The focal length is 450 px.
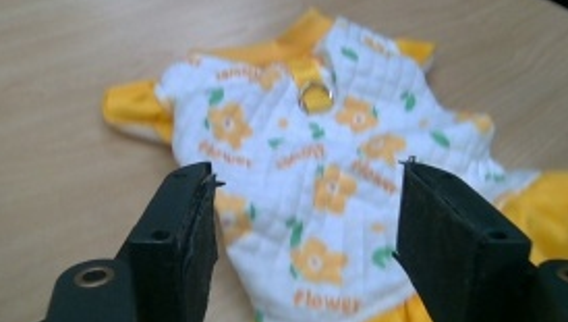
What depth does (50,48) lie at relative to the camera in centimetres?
32.7

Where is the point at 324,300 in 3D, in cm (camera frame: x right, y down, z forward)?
(1.8, 6.2, 20.0)

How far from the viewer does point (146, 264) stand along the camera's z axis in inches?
2.72

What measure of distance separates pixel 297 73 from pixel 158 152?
10.5 cm

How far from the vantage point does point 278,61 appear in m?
0.31

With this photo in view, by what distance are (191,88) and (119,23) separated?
5.20 inches

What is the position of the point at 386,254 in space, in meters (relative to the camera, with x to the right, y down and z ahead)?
(0.049, 0.045, 0.219)

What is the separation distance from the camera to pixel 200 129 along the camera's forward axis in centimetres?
24.7

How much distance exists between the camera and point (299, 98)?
29.4 centimetres

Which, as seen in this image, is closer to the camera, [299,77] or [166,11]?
[299,77]

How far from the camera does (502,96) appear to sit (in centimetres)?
35.6

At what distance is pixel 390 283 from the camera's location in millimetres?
209

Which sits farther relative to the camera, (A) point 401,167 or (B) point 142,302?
(A) point 401,167

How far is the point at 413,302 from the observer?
0.684 ft

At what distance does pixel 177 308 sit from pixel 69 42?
0.32 metres

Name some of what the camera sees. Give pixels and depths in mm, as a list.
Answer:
- dress [338, 194]: 248 mm

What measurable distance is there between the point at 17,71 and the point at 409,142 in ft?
0.88

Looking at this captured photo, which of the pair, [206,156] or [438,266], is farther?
[206,156]
